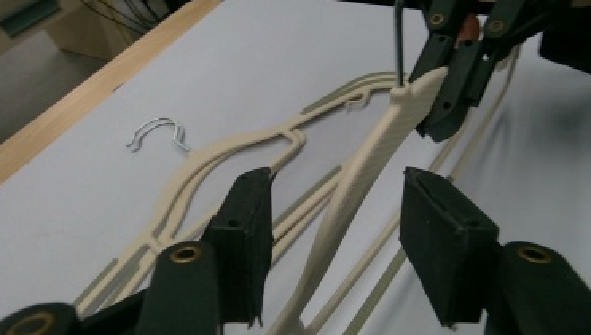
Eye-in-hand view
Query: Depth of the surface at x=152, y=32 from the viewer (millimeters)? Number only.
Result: 548
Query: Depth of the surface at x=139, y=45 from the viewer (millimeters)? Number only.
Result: 528
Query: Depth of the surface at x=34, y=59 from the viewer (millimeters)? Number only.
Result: 1798
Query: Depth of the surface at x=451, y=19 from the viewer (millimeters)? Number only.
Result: 160
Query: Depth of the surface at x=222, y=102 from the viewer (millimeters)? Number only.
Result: 381
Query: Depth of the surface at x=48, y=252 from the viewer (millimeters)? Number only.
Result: 285
